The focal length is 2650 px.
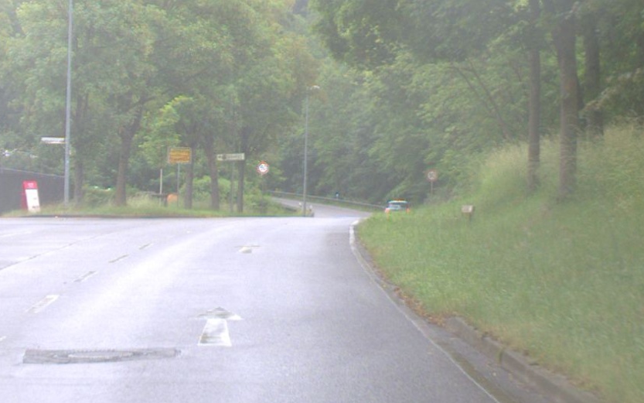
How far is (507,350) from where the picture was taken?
60.6 ft

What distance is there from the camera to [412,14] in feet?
196

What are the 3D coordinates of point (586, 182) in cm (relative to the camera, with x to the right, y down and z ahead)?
(421, -29, 4223)

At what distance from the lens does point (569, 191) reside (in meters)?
42.9

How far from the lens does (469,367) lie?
1832 cm

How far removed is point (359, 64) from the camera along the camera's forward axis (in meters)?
62.1

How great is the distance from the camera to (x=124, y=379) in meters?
17.5

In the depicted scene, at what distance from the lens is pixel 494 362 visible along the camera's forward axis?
62.9 ft

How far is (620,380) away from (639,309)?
162 inches

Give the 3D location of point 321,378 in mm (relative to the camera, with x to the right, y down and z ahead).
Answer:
(-5, 1171, 17669)

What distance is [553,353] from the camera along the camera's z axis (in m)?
17.2

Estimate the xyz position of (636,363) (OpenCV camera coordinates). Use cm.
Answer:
(177, 90, 1491)

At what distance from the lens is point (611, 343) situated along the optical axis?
651 inches
